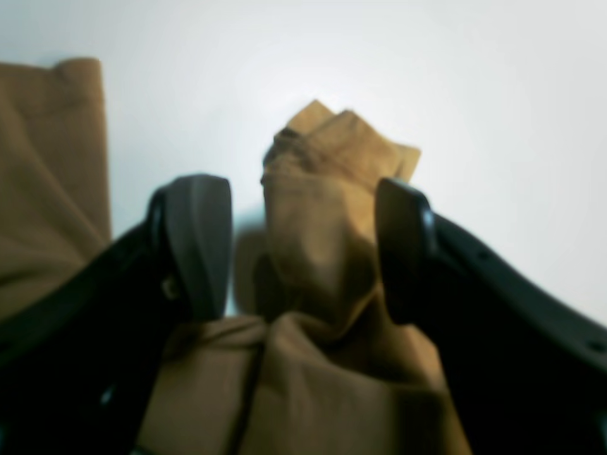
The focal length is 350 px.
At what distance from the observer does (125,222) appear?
141 millimetres

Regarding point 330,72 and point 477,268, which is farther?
point 330,72

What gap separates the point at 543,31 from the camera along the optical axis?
242 millimetres

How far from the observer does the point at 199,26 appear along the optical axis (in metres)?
0.180

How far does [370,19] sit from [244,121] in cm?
10.6

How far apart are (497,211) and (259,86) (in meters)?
0.152

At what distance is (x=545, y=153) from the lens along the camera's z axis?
0.219m

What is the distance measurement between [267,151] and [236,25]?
0.242 feet

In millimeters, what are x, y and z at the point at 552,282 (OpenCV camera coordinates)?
(145, 32, 201)

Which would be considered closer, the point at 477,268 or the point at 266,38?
the point at 477,268

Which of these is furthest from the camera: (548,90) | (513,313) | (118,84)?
(548,90)

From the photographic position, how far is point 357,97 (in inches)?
7.67

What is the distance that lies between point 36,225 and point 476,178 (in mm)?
215

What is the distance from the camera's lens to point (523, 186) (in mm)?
210

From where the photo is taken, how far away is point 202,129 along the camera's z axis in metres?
0.168

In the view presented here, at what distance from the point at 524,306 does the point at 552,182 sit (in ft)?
0.656

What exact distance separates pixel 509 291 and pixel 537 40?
0.257 meters

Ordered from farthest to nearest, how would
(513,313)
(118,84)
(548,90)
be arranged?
1. (548,90)
2. (118,84)
3. (513,313)

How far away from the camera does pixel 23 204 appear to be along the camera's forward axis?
0.408ft

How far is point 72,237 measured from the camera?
0.127 metres

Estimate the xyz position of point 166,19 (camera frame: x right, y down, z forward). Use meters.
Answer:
(-0.070, -0.106, 0.177)

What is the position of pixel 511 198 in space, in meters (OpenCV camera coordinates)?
(0.124, -0.018, 0.206)

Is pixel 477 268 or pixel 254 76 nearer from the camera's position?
pixel 477 268
